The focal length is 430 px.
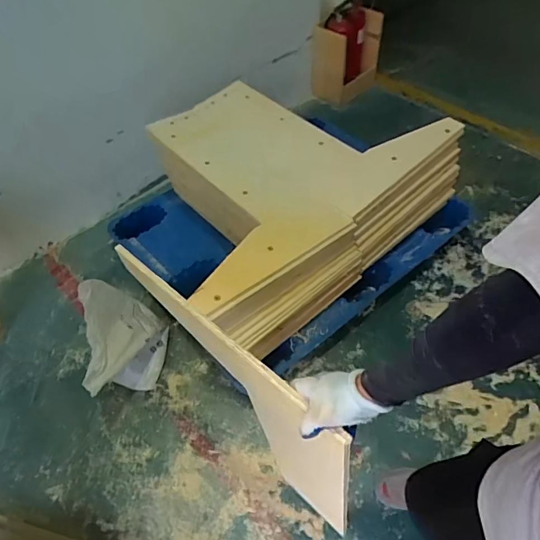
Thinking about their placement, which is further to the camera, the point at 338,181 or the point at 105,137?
the point at 105,137

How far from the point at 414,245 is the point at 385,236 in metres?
0.26

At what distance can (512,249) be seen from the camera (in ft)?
1.11

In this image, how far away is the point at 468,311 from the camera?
443 millimetres

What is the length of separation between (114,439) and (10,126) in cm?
127.8

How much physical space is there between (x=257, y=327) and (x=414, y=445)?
2.130 feet

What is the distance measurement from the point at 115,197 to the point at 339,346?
4.136 ft

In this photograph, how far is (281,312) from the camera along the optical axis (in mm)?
1305

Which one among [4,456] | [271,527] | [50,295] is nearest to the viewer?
[271,527]

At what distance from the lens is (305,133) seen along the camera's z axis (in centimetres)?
154.7

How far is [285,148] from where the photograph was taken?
163.2 cm

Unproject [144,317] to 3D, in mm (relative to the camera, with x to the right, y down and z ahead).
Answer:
(-440, 168, 1512)

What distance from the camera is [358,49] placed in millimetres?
2422

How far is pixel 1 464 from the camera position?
1407 millimetres

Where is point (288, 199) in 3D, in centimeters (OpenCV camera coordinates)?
(7.6, -28.8, 175.5)

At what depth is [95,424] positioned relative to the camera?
1.48 metres

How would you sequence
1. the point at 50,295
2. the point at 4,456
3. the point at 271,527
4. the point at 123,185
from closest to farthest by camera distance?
the point at 271,527 → the point at 4,456 → the point at 50,295 → the point at 123,185

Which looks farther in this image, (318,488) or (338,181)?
(338,181)

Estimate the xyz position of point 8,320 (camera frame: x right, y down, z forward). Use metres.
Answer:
(-1.055, 0.202, 1.740)

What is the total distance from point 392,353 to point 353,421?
3.601ft

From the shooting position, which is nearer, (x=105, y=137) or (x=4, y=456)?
(x=4, y=456)

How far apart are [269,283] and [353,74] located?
1.90 metres

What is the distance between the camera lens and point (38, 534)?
1197 millimetres
